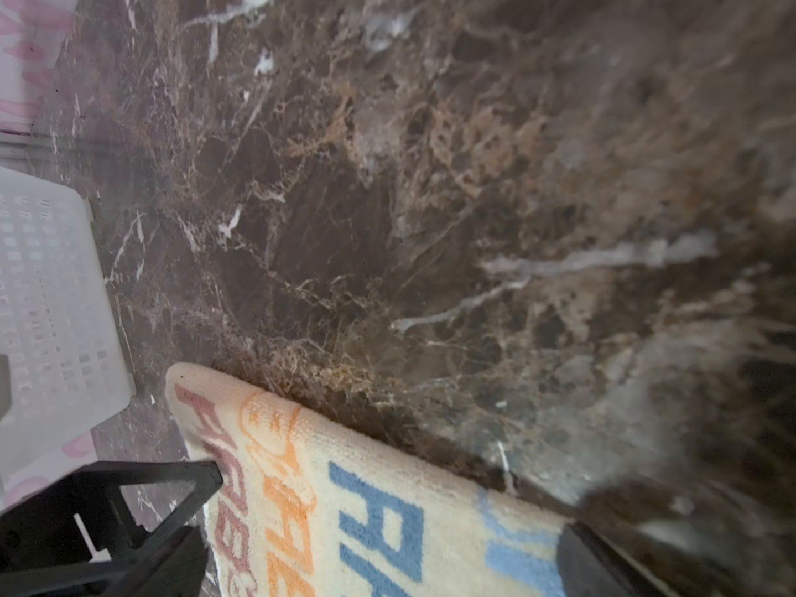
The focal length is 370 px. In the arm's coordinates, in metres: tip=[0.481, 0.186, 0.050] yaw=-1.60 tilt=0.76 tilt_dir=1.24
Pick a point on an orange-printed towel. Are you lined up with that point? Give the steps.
Orange-printed towel: at (381, 563)
Where the gripper would land if it went straight down: (443, 484)
Gap right in the picture ≈ -0.025 m
Gap up in the picture ≈ -0.043 m
Picture right, in the arm's axes = (cos(yaw), sin(yaw)) = (cos(-1.60), sin(-1.60)) = (-0.029, -1.000)
Picture up, in the arm's axes = (-sin(yaw), cos(yaw)) = (1.000, -0.029)
Move = gap right · picture right + gap up · picture up = -0.025 · (-0.029, -1.000) + (-0.043) · (1.000, -0.029) = (-0.042, 0.026) m
New position = tip + move = (0.481, 0.186) + (-0.042, 0.026) = (0.439, 0.212) m
Length of the move = √((-0.042)² + 0.026²) = 0.049 m
Lined up (within 0.02 m)? 0.049 ≥ 0.02, so no
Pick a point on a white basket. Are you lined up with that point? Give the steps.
White basket: at (1, 224)
Where the gripper would land if it went straight down: (443, 484)
Gap right in the picture ≈ -0.357 m
Gap up in the picture ≈ 0.076 m
Picture right, in the arm's axes = (cos(yaw), sin(yaw)) = (cos(-1.60), sin(-1.60)) = (-0.029, -1.000)
Picture up, in the arm's axes = (-sin(yaw), cos(yaw)) = (1.000, -0.029)
Move = gap right · picture right + gap up · picture up = -0.357 · (-0.029, -1.000) + 0.076 · (1.000, -0.029) = (0.086, 0.355) m
New position = tip + move = (0.481, 0.186) + (0.086, 0.355) = (0.567, 0.541) m
Length of the move = √(0.086² + 0.355²) = 0.365 m
Lined up (within 0.02 m)? 0.365 ≥ 0.02, so no
